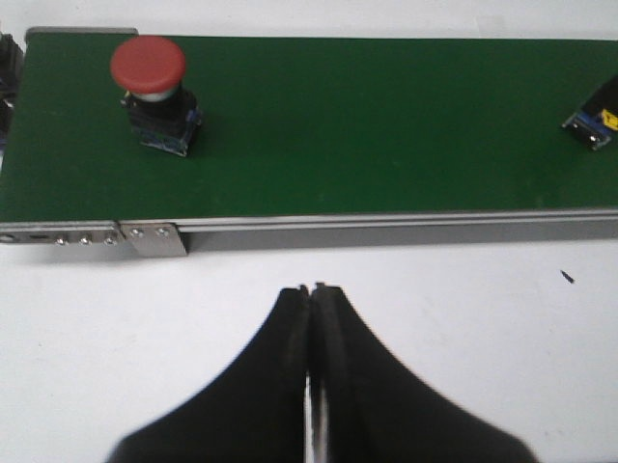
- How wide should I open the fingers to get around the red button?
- ~3.8cm.
